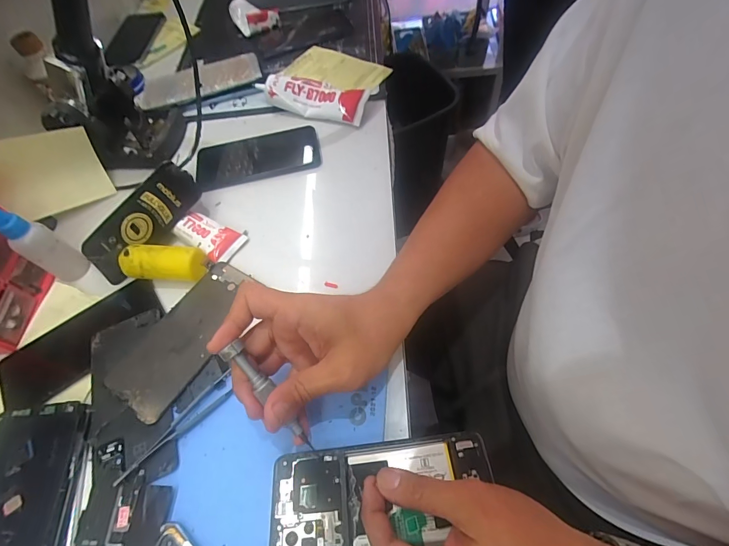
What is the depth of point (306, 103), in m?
0.506
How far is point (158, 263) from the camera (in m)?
0.382
